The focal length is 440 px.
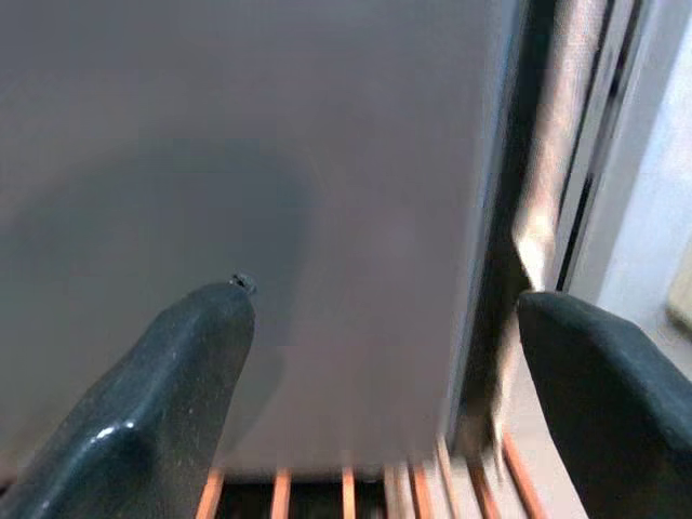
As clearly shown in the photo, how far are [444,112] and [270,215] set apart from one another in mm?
89

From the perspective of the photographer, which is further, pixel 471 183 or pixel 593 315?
pixel 471 183

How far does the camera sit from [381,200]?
20.1 centimetres

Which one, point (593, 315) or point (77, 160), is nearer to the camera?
point (593, 315)

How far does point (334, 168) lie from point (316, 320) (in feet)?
0.27

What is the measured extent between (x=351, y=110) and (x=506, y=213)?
88 mm

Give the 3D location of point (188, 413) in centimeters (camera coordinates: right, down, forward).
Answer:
(-2.4, 2.3, 6.6)

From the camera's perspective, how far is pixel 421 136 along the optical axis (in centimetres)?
18.9

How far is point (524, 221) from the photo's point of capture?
0.694ft

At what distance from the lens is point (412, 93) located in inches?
7.12

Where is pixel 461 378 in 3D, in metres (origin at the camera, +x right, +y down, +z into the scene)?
(0.066, 0.069, 0.254)

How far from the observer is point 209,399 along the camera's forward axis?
74 millimetres

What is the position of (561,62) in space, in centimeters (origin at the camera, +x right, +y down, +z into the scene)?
(8.8, -8.2, 18.0)

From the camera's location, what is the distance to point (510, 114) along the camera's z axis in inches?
7.43

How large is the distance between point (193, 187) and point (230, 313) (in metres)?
0.13

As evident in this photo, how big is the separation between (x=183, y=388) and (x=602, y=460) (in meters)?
0.07

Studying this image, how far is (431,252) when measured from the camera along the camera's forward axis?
214 mm

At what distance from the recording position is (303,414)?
0.26 metres

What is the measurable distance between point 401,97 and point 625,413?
149mm

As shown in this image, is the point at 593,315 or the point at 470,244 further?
the point at 470,244

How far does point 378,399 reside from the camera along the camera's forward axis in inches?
10.22
